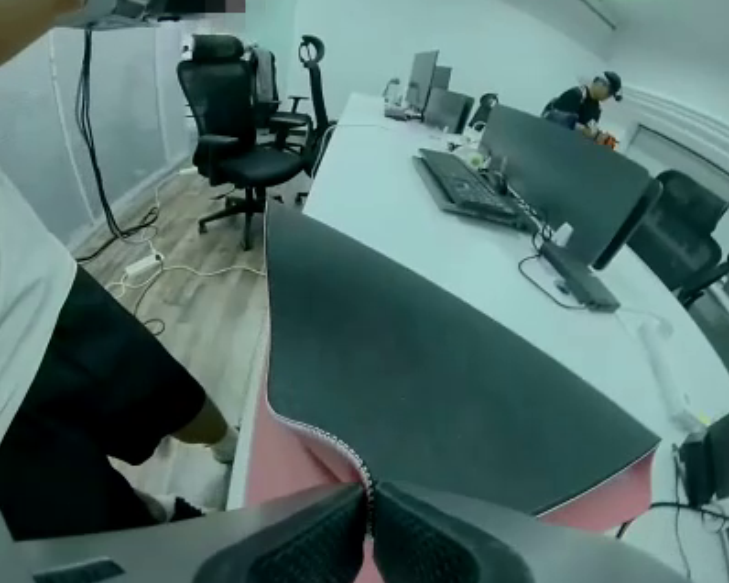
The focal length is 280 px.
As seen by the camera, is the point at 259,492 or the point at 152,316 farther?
the point at 152,316

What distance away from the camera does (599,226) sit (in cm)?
47.9

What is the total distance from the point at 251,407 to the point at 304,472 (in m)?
0.069

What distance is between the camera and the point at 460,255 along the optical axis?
0.447m

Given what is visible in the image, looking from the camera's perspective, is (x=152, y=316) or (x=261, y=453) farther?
(x=152, y=316)

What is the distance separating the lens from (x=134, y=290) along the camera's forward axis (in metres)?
1.250

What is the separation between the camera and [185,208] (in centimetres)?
193.0

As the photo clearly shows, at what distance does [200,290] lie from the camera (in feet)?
4.328

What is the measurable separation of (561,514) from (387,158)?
0.886 metres

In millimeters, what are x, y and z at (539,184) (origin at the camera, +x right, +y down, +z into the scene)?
(479, -316, 690)

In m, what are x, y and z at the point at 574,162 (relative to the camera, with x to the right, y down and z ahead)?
(0.495, -0.334, 0.559)

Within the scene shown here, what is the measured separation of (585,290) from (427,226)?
31.4 cm

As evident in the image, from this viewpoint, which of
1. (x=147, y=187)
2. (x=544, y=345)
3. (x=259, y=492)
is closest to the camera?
(x=259, y=492)

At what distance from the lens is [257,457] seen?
17.1 centimetres

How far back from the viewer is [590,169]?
50.9 cm

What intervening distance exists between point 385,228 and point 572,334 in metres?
0.340

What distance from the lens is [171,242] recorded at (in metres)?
1.583

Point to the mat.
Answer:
[431, 340]
